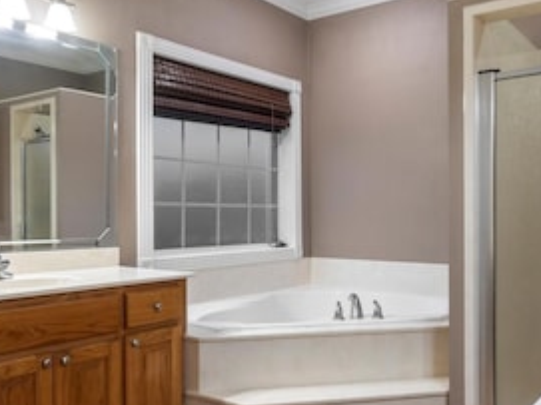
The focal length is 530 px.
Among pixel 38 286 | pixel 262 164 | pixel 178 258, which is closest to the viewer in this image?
pixel 38 286

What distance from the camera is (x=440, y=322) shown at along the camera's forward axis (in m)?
2.50

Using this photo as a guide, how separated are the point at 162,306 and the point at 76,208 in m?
0.67

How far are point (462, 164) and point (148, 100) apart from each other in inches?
64.4

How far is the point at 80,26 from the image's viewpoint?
279cm

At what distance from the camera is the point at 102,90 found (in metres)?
2.84

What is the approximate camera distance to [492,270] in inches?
89.6

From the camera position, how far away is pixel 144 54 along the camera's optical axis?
9.68ft

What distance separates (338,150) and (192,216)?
3.49 feet

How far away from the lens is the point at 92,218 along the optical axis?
2795mm

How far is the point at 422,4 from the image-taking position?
324cm

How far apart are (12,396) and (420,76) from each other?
2.63 m

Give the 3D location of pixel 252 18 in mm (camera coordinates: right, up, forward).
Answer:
(-73, 1149, 3482)

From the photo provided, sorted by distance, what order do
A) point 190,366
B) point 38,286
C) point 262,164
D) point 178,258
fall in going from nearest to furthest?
point 38,286 < point 190,366 < point 178,258 < point 262,164

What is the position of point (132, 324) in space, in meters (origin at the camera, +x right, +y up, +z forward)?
(-0.54, -0.51, 2.35)

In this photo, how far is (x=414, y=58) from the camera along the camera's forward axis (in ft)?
10.8

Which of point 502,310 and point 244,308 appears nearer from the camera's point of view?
point 502,310

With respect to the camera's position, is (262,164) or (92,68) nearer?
(92,68)

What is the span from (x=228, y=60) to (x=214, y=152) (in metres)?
0.58

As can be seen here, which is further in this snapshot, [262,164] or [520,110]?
[262,164]

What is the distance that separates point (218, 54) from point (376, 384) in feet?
6.83

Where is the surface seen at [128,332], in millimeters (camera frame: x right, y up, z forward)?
(-549, -538, 2340)

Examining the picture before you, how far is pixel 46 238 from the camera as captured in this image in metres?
2.66
